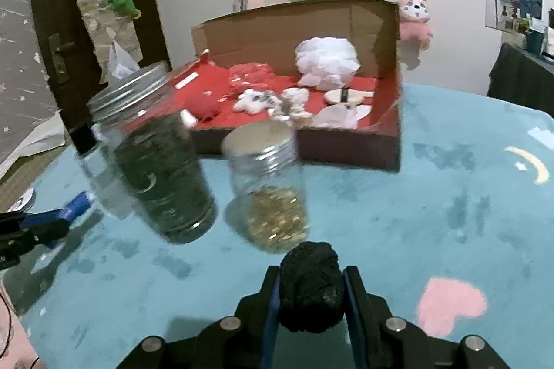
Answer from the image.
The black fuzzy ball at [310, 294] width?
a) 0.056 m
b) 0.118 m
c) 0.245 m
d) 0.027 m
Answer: d) 0.027 m
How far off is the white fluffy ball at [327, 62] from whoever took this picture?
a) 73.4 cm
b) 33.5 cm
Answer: b) 33.5 cm
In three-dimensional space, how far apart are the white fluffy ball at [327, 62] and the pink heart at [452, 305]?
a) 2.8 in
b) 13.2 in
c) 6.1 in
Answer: b) 13.2 in
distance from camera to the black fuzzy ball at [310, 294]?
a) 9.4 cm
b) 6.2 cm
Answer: a) 9.4 cm
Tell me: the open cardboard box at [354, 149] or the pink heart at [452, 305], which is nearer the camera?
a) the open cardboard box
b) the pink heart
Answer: b) the pink heart
